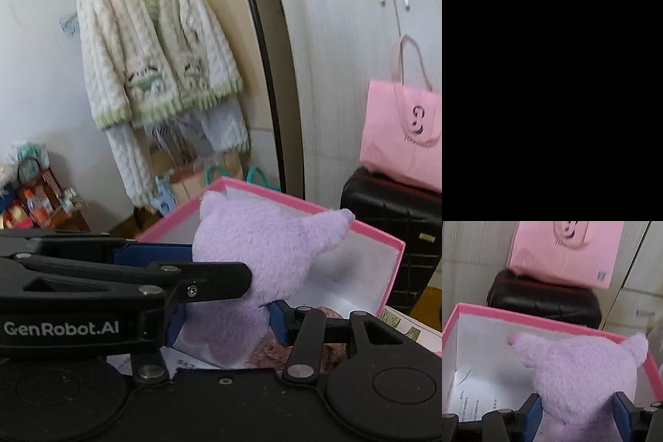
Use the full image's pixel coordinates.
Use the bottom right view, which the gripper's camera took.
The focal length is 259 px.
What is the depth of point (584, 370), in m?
0.153
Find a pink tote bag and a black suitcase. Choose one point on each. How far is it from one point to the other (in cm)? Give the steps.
Pink tote bag: pixel (566, 236), depth ≈ 71.3 cm
Black suitcase: pixel (545, 302), depth ≈ 74.0 cm
Gap across the image ≈ 20.1 cm
Depth gap = 74.0 - 71.3 = 2.7 cm
Straight-line distance = √(gap across the image² + depth gap²) = √(20.1² + 2.7²) = 20.3 cm
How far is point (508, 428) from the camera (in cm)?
10.0
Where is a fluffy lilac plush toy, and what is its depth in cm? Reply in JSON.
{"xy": [583, 375], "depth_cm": 15.1}
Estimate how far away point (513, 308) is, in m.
0.716
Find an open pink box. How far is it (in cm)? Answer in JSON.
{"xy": [445, 347], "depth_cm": 19.9}
